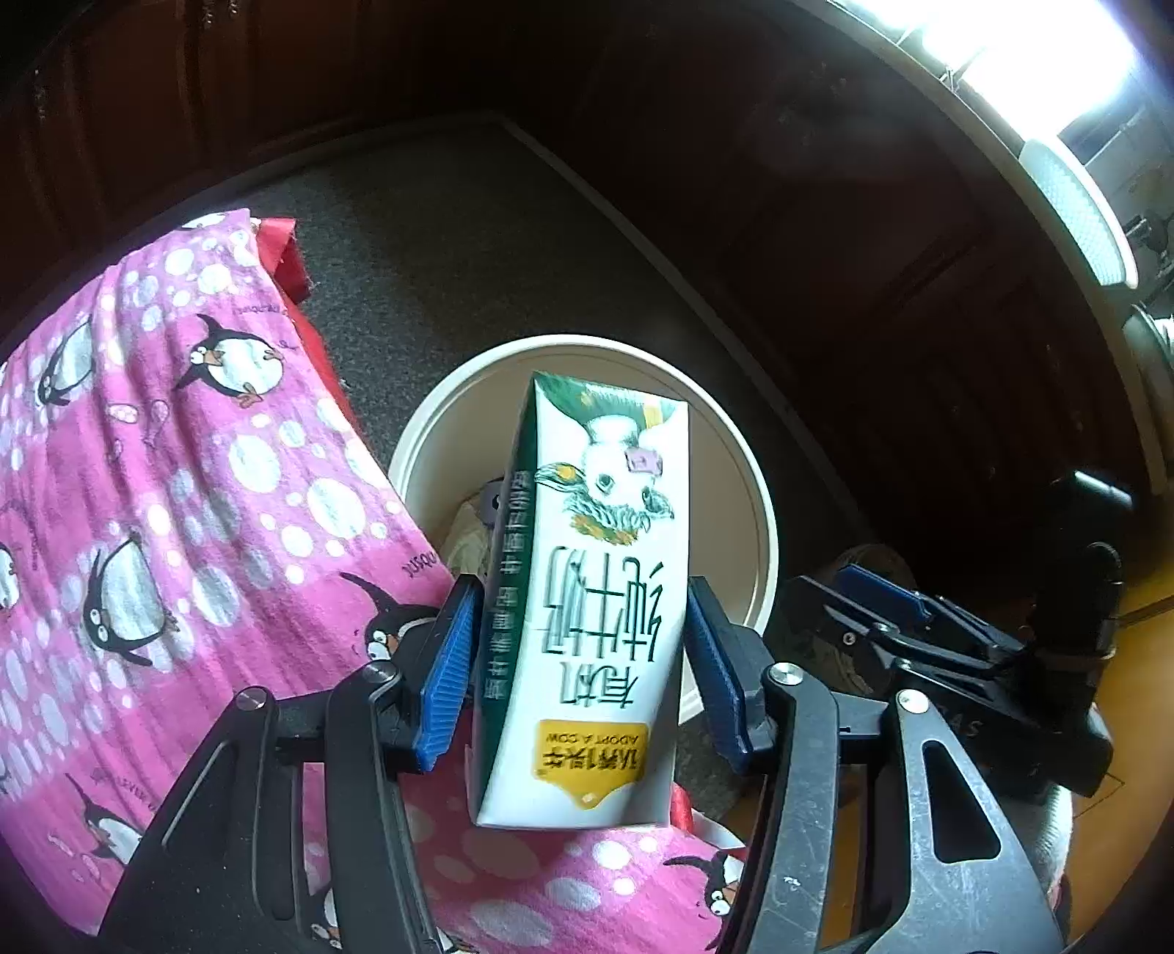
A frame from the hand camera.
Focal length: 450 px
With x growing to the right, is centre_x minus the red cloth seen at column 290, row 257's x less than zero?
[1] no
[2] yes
1
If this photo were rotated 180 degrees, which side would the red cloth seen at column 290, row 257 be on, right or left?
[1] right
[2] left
1
